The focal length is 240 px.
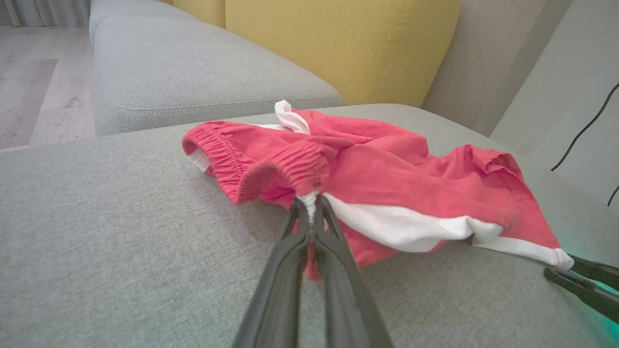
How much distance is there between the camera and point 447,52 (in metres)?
0.73

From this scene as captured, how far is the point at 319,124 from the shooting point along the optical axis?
10.23 inches

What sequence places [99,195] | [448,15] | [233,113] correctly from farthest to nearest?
[448,15] → [233,113] → [99,195]

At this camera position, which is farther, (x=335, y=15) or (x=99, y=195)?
(x=335, y=15)

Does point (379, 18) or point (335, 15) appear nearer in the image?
point (379, 18)

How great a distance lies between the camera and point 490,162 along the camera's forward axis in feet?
0.83

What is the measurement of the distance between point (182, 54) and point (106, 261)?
0.59m

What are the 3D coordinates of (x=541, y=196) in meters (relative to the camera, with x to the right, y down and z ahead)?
(0.305, 0.016, 0.299)

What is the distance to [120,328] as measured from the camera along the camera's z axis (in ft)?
0.35

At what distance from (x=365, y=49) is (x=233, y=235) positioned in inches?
25.18

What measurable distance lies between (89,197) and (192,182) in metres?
0.07

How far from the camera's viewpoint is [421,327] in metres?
0.13

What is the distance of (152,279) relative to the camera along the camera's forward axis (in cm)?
12.5

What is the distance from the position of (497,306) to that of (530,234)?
0.11 metres

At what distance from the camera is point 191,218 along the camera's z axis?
16.1 cm

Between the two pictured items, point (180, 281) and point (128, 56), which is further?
point (128, 56)

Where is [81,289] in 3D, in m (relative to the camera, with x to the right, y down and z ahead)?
(-0.116, 0.053, 0.114)

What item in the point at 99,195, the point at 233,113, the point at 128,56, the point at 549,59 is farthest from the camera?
the point at 549,59

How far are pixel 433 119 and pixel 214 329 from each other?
52.3cm

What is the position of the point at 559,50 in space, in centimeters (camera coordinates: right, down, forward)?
(78.7, -42.6, 69.4)

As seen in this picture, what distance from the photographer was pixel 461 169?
9.32 inches

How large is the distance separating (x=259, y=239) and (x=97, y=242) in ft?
0.31

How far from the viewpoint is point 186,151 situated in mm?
182
